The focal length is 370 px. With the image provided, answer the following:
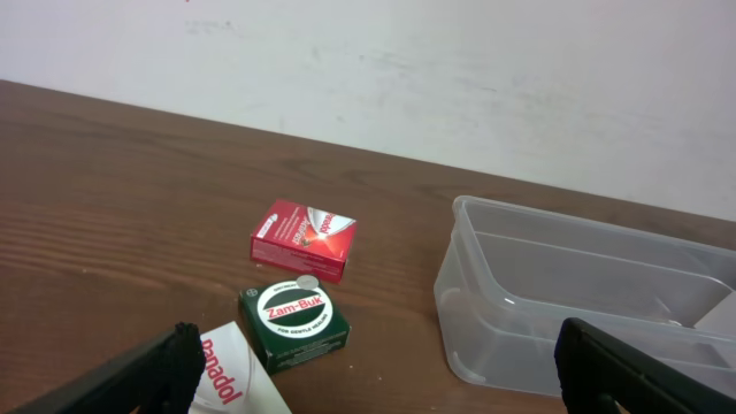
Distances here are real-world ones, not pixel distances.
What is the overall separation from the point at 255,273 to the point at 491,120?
448 mm

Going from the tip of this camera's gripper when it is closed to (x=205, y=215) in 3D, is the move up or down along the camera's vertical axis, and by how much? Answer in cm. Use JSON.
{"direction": "up", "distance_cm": 2.6}

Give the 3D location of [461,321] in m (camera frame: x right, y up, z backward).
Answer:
(0.069, -0.086, -0.284)

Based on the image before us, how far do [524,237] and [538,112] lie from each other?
0.352 m

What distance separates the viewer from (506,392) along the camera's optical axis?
11.37 inches

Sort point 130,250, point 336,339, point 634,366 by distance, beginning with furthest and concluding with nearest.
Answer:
point 130,250 > point 336,339 > point 634,366

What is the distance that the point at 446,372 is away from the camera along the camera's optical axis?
293 mm

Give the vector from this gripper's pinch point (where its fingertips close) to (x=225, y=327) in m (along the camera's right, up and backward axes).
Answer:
(-0.098, -0.047, -0.158)

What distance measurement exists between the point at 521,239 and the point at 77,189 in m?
0.434

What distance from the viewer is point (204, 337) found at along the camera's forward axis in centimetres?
24.4

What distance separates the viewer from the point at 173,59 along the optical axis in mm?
538

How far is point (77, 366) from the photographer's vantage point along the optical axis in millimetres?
233

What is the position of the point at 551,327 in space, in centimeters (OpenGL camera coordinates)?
(11.8, -7.8, -24.2)

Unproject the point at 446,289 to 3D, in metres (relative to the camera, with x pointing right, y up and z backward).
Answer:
(0.065, -0.070, -0.321)

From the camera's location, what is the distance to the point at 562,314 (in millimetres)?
231

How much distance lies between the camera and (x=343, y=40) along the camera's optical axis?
21.01 inches

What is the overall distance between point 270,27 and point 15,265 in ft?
1.323

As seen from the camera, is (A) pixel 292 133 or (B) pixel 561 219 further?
(A) pixel 292 133

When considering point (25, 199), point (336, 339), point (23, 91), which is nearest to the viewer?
point (336, 339)

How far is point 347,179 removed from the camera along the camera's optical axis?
1.708 ft

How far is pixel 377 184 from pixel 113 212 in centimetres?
31.2

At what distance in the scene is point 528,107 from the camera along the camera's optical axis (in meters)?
0.594

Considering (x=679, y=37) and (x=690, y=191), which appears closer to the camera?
(x=679, y=37)

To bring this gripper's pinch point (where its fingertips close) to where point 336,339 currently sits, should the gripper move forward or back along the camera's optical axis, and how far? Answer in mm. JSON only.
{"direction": "forward", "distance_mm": 182}

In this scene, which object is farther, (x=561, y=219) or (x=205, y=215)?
(x=205, y=215)

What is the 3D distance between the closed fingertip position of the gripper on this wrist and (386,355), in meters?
0.214

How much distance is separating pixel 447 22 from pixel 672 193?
0.538 metres
